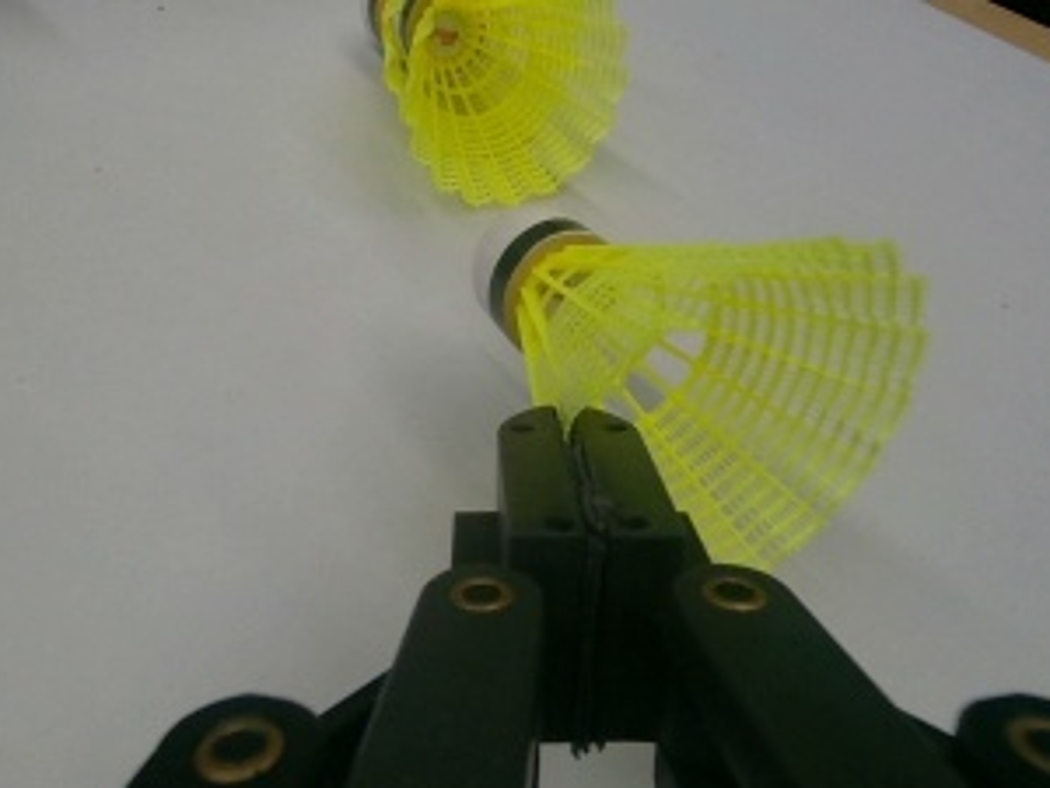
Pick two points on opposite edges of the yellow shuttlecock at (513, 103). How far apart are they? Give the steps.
Real span ~ 6.1 cm
Edges: (400, 103), (614, 103)
Apparent span = 614 - 400 = 214 px
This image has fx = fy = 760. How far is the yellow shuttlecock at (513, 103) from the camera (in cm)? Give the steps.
Distance from the camera = focal length * real span / apparent span = 760 * 6.1 / 214 = 21.7 cm
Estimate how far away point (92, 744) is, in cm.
12.4
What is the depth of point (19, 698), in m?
0.127
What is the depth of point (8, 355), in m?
0.171
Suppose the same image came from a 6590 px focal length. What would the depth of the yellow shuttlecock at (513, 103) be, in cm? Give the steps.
Distance from the camera = focal length * real span / apparent span = 6590 * 6.1 / 214 = 187.8 cm
